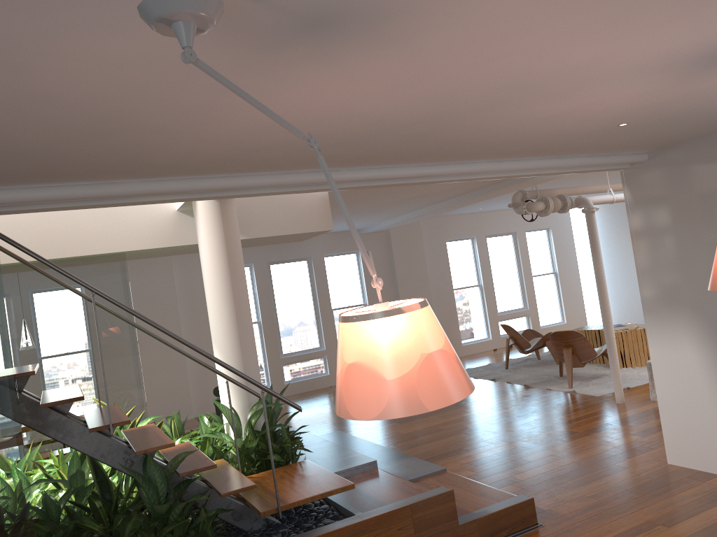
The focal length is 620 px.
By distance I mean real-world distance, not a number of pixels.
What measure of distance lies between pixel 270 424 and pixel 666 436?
2.99 meters

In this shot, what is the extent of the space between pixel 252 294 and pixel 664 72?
8.81 m

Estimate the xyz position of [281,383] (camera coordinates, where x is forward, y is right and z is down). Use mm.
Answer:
(10605, -1321, 1967)

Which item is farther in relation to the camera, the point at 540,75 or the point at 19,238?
the point at 19,238

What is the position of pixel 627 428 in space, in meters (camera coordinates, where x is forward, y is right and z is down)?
(5.77, 2.50, 1.49)

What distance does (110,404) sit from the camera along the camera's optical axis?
518cm

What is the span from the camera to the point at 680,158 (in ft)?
14.2

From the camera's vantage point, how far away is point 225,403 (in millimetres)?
4740

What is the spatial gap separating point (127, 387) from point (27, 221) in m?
1.57

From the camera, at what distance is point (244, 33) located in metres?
1.53

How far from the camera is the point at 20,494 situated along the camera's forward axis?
272cm

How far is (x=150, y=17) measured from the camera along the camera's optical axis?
1.17 m

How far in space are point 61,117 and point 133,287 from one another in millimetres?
8098

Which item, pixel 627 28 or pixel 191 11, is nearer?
pixel 191 11

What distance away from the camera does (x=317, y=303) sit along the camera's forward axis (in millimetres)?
11084

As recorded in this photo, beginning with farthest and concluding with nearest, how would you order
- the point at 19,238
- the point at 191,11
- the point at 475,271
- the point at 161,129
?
the point at 475,271 > the point at 19,238 > the point at 161,129 > the point at 191,11

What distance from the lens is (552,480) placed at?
4727mm

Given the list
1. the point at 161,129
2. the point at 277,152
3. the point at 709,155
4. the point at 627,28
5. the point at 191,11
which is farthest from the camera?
the point at 709,155

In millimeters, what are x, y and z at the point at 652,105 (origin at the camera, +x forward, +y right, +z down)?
(3039, 1438, -797)

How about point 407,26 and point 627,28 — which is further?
point 627,28

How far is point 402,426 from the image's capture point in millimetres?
7174

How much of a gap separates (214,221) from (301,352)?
641 cm

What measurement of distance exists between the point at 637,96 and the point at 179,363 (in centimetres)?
839
